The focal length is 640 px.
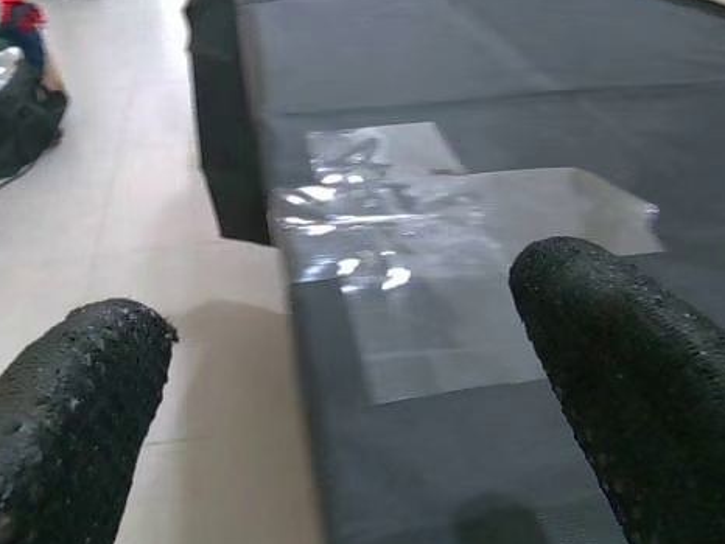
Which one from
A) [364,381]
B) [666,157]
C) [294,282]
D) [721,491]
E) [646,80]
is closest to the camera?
[721,491]

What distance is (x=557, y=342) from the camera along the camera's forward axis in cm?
9.3

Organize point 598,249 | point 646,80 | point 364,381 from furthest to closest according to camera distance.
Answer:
point 646,80
point 364,381
point 598,249

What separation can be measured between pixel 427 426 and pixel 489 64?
24.9cm

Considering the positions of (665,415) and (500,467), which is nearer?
(665,415)

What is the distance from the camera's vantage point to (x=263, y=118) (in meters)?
0.293

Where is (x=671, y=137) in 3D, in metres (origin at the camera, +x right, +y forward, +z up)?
(0.128, 0.272, 0.056)

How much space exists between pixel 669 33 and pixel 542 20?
0.072 meters

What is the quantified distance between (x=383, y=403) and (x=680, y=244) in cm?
11.7

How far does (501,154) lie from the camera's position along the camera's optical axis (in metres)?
0.259

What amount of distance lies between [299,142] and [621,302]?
207 mm

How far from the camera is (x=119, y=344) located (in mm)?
85

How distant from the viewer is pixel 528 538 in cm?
12.8

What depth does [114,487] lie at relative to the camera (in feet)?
0.261

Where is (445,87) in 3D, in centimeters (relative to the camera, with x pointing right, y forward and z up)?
(4.1, 31.7, 9.1)

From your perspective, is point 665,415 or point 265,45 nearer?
point 665,415

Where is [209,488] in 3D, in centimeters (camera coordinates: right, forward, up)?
(-23.0, 94.9, -32.8)

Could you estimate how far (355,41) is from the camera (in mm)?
376

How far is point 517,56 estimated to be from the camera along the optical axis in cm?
35.3

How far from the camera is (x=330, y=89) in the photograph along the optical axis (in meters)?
0.316

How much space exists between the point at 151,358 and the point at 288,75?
0.870ft

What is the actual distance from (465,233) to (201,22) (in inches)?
27.08

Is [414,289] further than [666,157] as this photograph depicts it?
No
